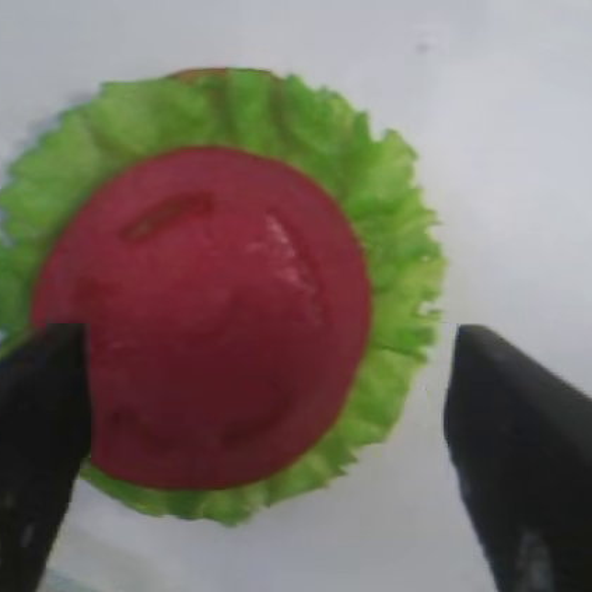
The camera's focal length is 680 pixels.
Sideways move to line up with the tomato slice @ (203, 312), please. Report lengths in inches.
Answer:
Left: 0.6 inches.
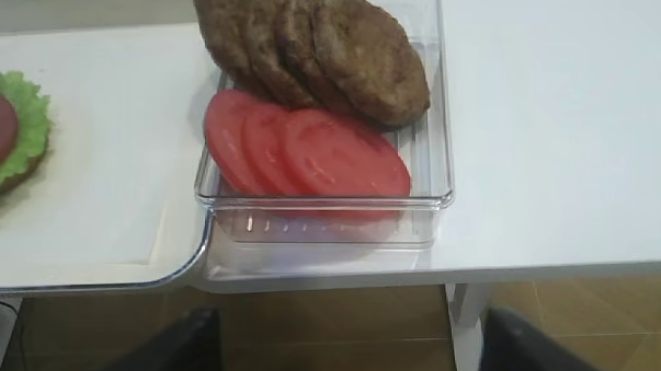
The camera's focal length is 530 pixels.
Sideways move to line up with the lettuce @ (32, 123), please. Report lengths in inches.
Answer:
Left: 7.9 inches.
